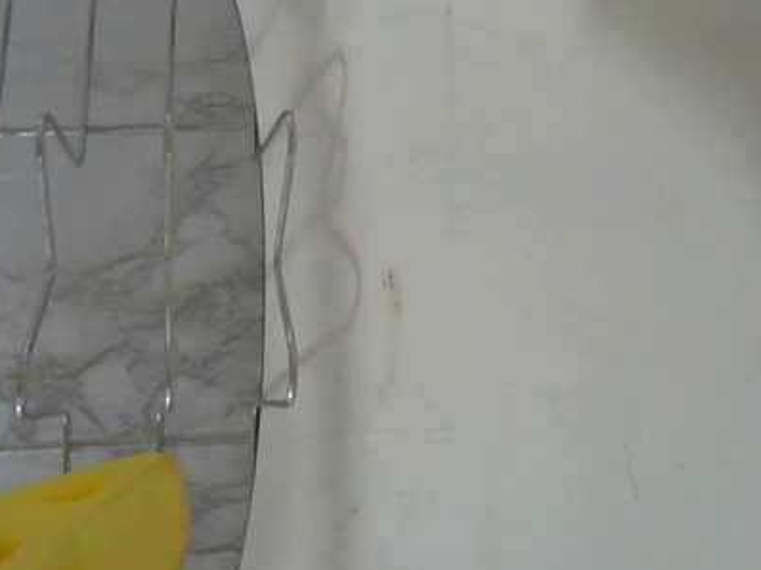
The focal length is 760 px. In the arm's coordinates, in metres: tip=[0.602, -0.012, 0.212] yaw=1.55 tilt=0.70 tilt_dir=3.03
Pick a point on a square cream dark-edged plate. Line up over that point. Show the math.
Square cream dark-edged plate: at (528, 219)
Spot straight below the gripper: (453, 463)
Offset right in the picture ~ 0.012 m
Offset up in the picture ~ 0.043 m
Picture right, in the arm's axes = (cos(yaw), sin(yaw)) = (cos(1.55), sin(1.55)) = (0.021, 1.000)
Picture up, in the arm's axes = (-sin(yaw), cos(yaw)) = (-1.000, 0.021)
Move = offset right * picture right + offset up * picture up = 0.012 * (0.021, 1.000) + 0.043 * (-1.000, 0.021) = (-0.043, 0.013) m
Goal = tip + move = (0.602, -0.012) + (-0.043, 0.013) = (0.559, 0.001) m
Distance to move = sqrt((-0.043)**2 + 0.013**2) = 0.045 m
Already lined up (within 0.02 m)? 0.045 >= 0.02, so no
